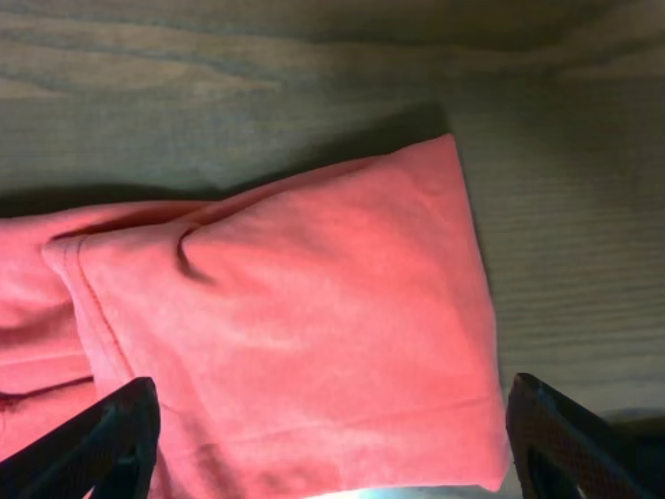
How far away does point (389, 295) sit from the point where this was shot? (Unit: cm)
21
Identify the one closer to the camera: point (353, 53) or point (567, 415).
point (567, 415)
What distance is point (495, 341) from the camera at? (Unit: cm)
23
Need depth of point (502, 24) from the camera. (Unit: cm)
22
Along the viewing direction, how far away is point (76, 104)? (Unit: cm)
21
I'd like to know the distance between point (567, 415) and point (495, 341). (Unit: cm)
16
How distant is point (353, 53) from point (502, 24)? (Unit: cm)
7
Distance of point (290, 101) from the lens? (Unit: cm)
22
